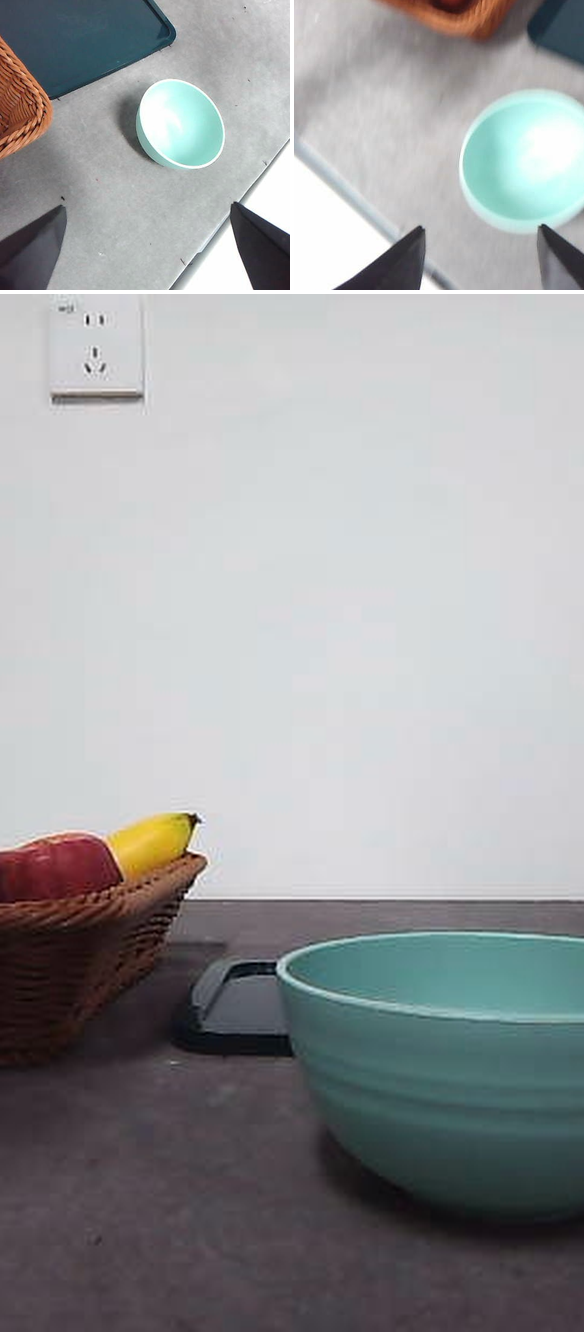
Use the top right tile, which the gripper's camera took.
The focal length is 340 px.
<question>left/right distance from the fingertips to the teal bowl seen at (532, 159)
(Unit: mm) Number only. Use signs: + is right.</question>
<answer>52</answer>
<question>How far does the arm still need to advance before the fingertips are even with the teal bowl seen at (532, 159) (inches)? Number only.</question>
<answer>8.3</answer>
